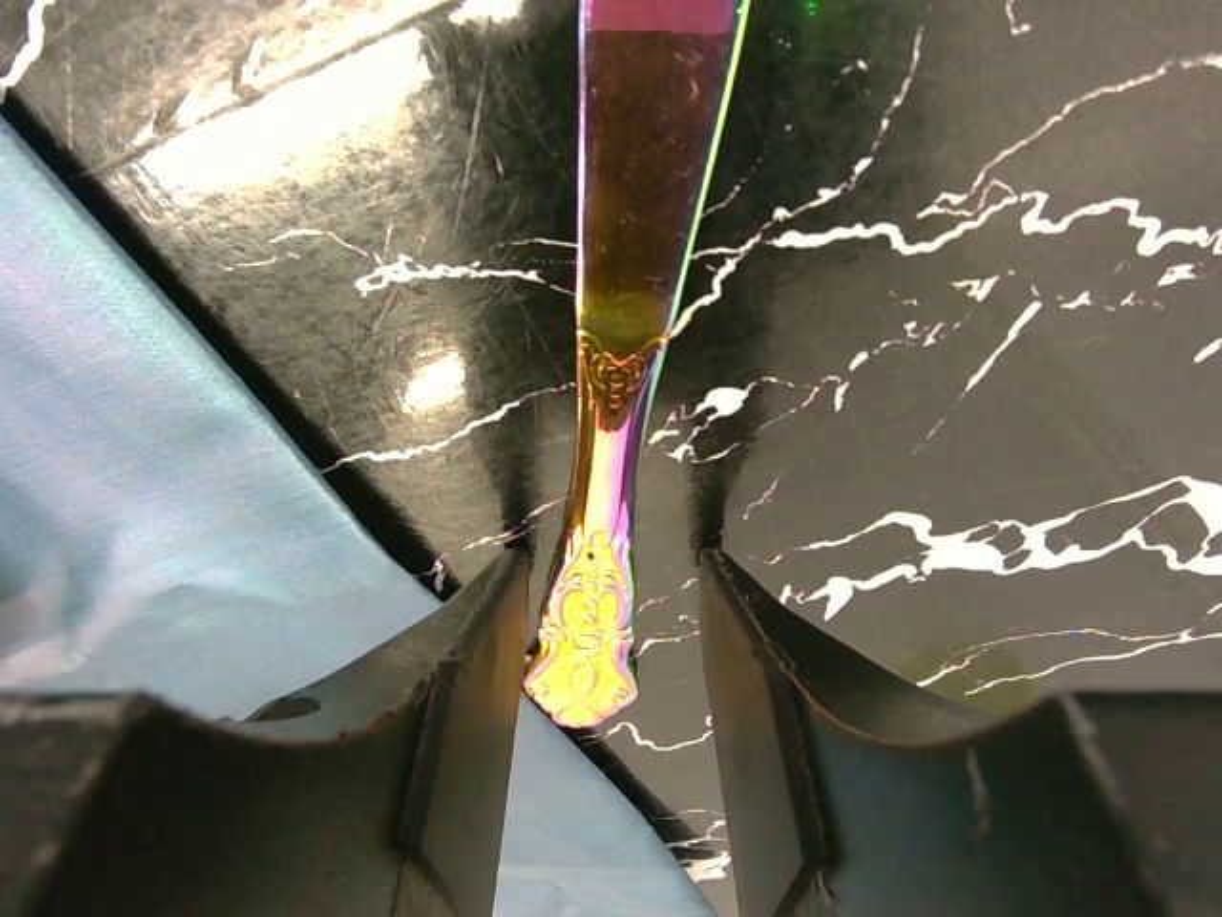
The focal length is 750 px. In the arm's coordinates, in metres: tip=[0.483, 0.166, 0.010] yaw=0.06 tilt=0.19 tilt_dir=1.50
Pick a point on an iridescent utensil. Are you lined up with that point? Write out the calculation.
Iridescent utensil: at (659, 58)
Going straight down, the gripper lands at: (609, 564)
Gap right in the picture ≈ 0.007 m
Gap up in the picture ≈ 0.092 m
Picture right, in the arm's axes = (cos(yaw), sin(yaw)) = (cos(0.06), sin(0.06)) = (0.998, 0.060)
Picture up, in the arm's axes = (-sin(yaw), cos(yaw)) = (-0.060, 0.998)
Move = gap right * picture right + gap up * picture up = 0.007 * (0.998, 0.060) + 0.092 * (-0.060, 0.998) = (0.001, 0.092) m
Goal = tip + move = (0.483, 0.166) + (0.001, 0.092) = (0.484, 0.258) m
Distance to move = sqrt(0.001^2 + 0.092^2) = 0.092 m
Lined up (within 0.02 m)? 0.092 >= 0.02, so no
